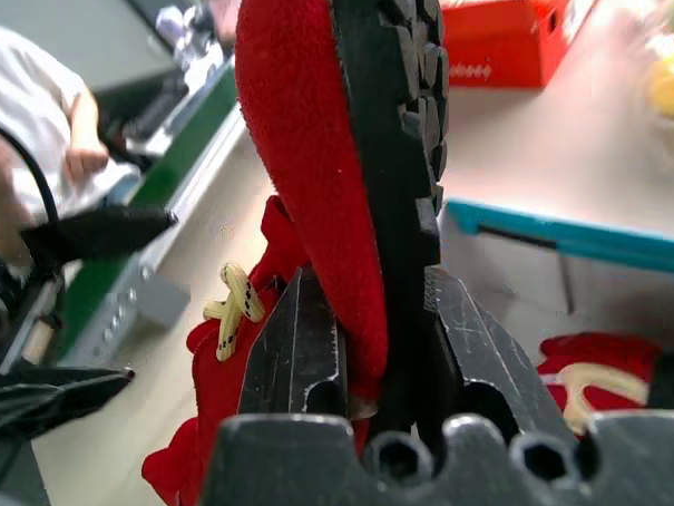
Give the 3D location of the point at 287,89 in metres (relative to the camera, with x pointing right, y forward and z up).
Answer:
(-0.007, 0.061, 0.023)

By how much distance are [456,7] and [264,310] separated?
12.99 inches

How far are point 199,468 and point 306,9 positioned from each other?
0.10m

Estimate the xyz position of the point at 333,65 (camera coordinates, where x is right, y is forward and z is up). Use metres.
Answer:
(0.000, 0.060, 0.026)

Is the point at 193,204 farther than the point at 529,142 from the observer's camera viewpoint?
Yes

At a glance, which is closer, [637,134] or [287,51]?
[287,51]

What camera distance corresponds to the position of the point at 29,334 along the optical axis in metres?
0.20

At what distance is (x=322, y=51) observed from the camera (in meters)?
0.06

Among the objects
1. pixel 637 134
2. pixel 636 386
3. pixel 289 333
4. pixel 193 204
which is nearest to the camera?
pixel 289 333

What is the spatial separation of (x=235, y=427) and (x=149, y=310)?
37.9 cm

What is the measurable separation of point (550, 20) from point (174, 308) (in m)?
0.38

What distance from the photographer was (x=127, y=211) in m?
0.21

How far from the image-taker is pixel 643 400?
6.81 inches

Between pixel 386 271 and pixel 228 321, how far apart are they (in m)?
0.06

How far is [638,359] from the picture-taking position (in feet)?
0.61

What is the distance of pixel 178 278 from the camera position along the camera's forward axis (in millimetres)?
407

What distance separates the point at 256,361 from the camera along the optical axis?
0.204 ft

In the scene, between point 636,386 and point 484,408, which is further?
point 636,386

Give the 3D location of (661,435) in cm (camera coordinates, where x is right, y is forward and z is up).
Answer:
(3.7, 4.9, -2.1)

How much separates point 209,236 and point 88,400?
0.900ft

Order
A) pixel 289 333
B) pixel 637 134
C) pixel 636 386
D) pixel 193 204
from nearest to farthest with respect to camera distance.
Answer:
pixel 289 333 < pixel 636 386 < pixel 637 134 < pixel 193 204

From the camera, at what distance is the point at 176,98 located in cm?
45.1

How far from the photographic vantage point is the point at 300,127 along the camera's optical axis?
0.203 feet
